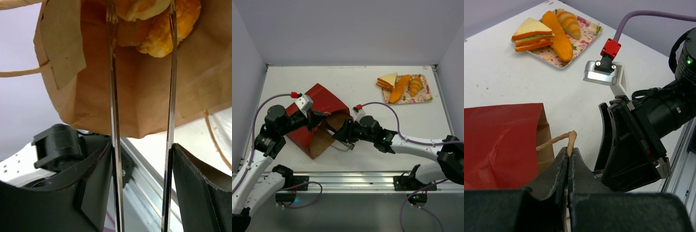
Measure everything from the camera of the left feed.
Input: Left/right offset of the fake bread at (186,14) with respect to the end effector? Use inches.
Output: right by 2.4 inches
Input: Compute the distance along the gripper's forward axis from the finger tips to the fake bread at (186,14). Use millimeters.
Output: ~200 millimeters
